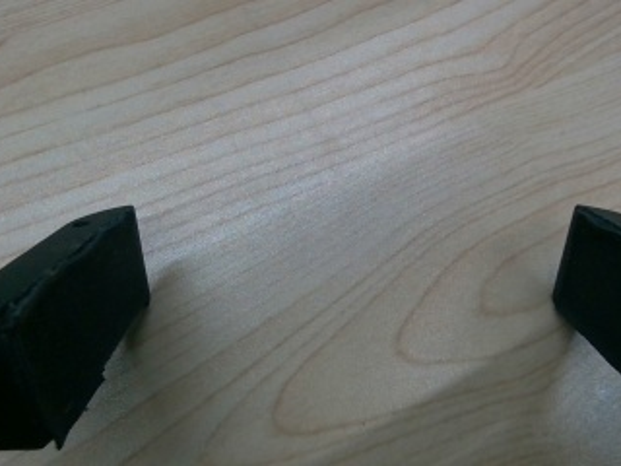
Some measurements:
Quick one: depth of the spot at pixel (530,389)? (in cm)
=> Estimated at 8.7 centimetres.
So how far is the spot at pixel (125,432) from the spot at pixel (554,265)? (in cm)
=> About 10.1 centimetres apart.
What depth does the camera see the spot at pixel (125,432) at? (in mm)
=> Maybe 86 millimetres.
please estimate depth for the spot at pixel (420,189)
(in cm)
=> It's about 10.5 centimetres away.
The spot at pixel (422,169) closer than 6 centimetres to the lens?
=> no
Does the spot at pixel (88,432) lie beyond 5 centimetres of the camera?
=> yes
